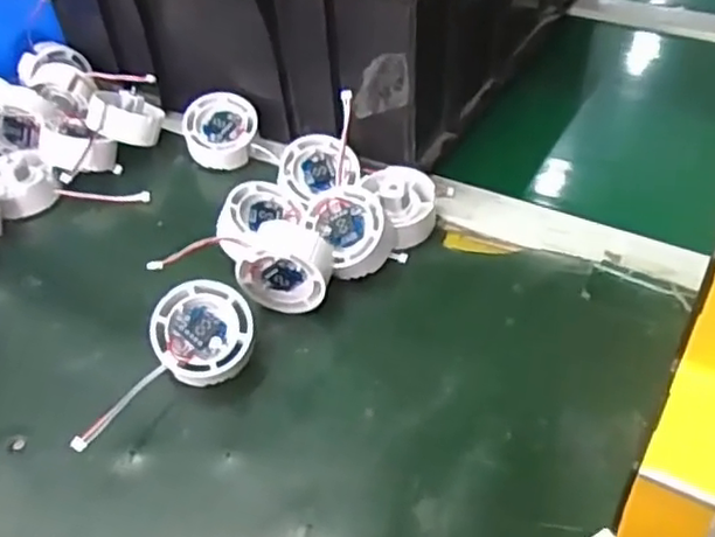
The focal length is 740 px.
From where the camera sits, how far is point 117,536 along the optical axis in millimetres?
351

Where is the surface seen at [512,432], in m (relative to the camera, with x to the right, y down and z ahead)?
(0.079, 0.083, 0.377)

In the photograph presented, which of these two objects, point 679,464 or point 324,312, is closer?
point 679,464

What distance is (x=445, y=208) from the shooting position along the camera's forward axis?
51.1cm

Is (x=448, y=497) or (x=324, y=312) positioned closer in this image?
(x=448, y=497)

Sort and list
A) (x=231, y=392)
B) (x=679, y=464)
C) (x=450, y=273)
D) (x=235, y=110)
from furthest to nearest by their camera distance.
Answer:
(x=235, y=110) → (x=450, y=273) → (x=231, y=392) → (x=679, y=464)

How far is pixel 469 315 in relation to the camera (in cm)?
43.7

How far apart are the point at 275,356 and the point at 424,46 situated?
0.214 metres

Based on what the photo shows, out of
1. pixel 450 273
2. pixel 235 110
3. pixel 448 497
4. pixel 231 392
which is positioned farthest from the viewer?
pixel 235 110

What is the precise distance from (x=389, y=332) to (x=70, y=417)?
7.33 inches

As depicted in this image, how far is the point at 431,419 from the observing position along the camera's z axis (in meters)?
0.388

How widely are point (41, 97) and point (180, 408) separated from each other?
12.29 inches

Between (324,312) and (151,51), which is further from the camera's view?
(151,51)

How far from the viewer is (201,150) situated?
54.7 cm

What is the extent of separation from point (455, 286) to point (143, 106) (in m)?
0.288

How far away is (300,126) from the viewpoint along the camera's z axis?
0.554m

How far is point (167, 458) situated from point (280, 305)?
0.116m

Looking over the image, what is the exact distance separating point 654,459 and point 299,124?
0.362 meters

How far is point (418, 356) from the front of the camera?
0.420 meters

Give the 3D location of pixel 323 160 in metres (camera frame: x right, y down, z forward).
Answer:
(-0.024, -0.074, 0.510)

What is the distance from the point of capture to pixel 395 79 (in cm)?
48.5

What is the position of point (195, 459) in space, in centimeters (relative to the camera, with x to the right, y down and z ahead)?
(-8.3, 9.8, 38.1)

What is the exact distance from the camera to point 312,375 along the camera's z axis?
0.419 m
